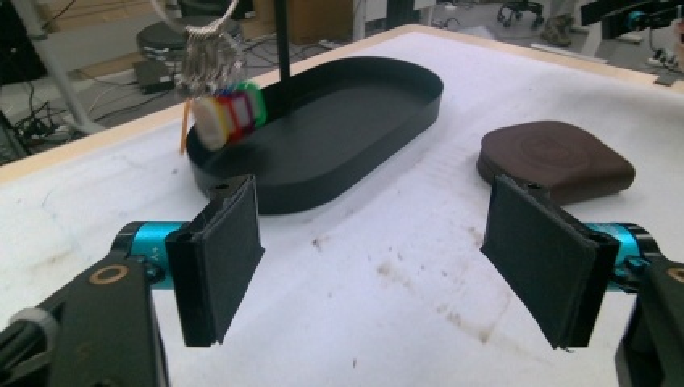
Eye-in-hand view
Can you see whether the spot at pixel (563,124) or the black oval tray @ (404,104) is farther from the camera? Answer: black oval tray @ (404,104)
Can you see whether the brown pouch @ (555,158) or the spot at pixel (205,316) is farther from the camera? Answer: brown pouch @ (555,158)
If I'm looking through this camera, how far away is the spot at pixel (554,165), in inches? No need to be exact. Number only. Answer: 11
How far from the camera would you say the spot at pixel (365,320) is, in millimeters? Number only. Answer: 202
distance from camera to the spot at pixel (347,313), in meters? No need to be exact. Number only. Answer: 0.21
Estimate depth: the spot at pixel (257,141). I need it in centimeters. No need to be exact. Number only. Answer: 35
